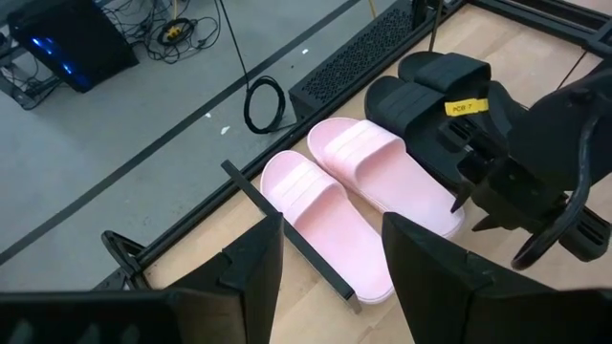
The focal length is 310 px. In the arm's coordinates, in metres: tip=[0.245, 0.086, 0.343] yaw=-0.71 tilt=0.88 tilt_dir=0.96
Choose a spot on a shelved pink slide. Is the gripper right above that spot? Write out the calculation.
Shelved pink slide: at (358, 151)
Spot straight below the gripper: (346, 301)
Offset right in the picture ~ 0.028 m
Offset up in the picture ~ 0.206 m
Picture right, in the arm's axes = (cos(yaw), sin(yaw)) = (cos(-0.71), sin(-0.71)) = (0.758, -0.652)
Picture up, in the arm's axes = (-sin(yaw), cos(yaw)) = (0.652, 0.758)
Move = offset right * picture right + offset up * picture up = 0.028 * (0.758, -0.652) + 0.206 * (0.652, 0.758) = (0.156, 0.138) m
New position = tip + move = (0.245, 0.086) + (0.156, 0.138) = (0.401, 0.224) m
Distance to move = sqrt(0.156**2 + 0.138**2) = 0.208 m
Lined up (within 0.02 m)? 0.208 >= 0.02, so no
